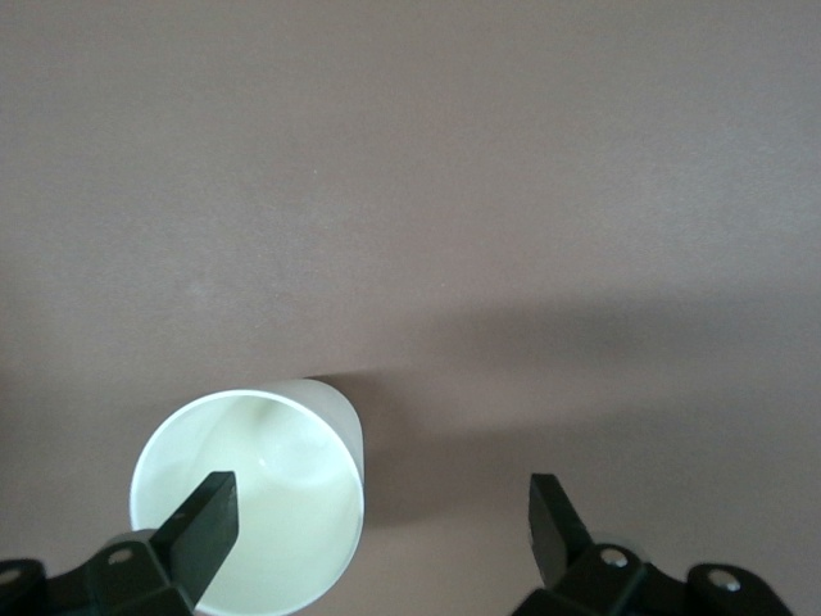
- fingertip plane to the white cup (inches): 3
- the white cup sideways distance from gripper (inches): 2 left
